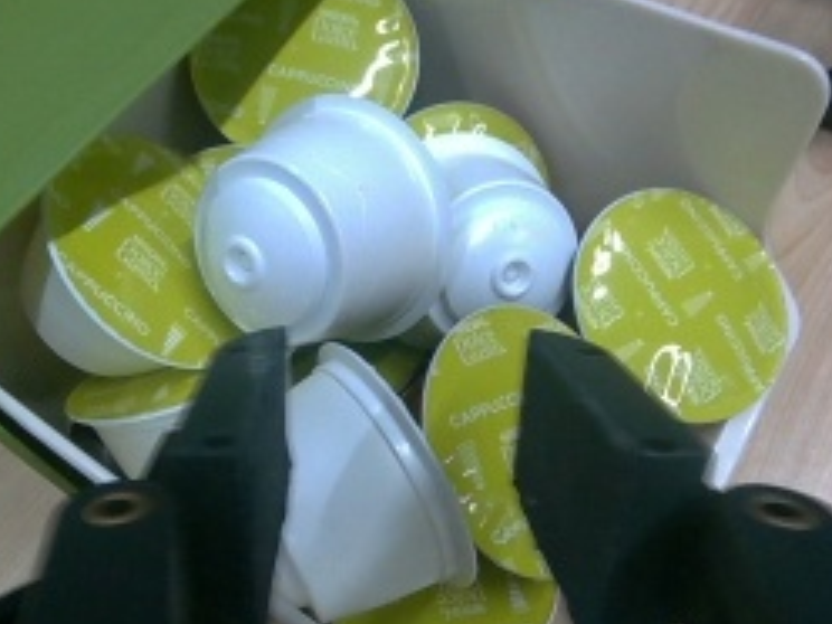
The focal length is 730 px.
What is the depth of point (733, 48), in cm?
13.9
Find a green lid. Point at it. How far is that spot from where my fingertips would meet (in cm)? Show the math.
Where the fingertips would meet: pixel (401, 414), depth ≈ 11.4 cm
Green lid: pixel (317, 38), depth ≈ 16.9 cm
Ahead = object depth - fingertip depth = 16.9 - 11.4 = 5.5 cm
Right of the fingertips ≈ -1.5 cm
Down from the fingertips ≈ -8.4 cm
Straight-line distance = √(ahead² + right² + down²) = √(5.5² + (-1.5)² + (-8.4)²) = 10.2 cm
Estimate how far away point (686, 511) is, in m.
0.074
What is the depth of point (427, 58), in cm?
18.3
